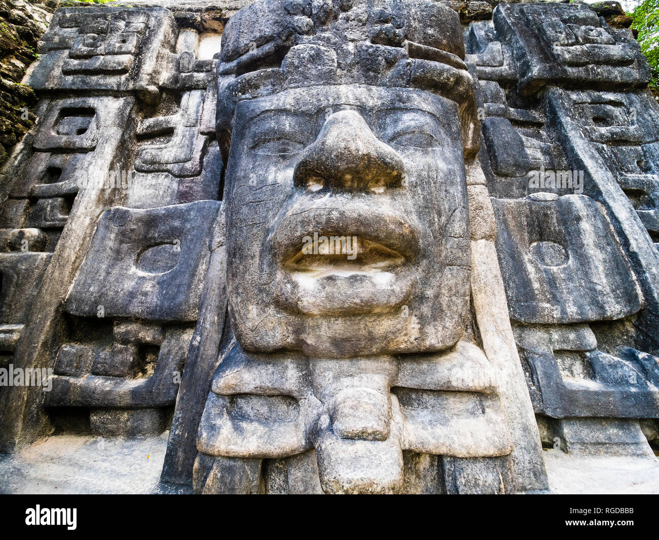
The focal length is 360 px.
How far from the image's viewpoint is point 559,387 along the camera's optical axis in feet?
7.26

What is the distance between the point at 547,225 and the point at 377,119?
1628mm

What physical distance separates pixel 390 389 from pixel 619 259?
80.4 inches

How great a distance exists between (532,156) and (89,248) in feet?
12.7

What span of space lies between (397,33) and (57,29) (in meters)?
4.00

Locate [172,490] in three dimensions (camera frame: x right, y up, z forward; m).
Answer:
(-0.81, -1.13, 1.85)

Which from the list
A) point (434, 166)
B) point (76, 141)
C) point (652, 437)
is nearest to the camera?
point (434, 166)

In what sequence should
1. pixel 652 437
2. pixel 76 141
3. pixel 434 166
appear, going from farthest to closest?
pixel 76 141 > pixel 652 437 > pixel 434 166

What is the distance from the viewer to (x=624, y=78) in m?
3.48

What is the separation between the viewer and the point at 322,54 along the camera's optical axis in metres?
2.07

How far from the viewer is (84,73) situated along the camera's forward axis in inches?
143

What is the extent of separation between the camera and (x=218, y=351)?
213cm

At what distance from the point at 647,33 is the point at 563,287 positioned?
5.46 metres

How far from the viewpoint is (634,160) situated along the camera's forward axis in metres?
3.21

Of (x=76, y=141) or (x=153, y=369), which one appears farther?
(x=76, y=141)

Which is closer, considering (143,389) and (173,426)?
(173,426)

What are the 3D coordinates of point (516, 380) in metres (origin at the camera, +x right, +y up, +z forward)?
(1.02, -0.60, 1.96)

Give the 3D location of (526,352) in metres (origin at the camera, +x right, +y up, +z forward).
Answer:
(1.29, -0.54, 2.35)

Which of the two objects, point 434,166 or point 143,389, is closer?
point 434,166

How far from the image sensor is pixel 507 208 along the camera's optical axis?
2.79 meters

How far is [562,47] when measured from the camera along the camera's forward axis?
362cm
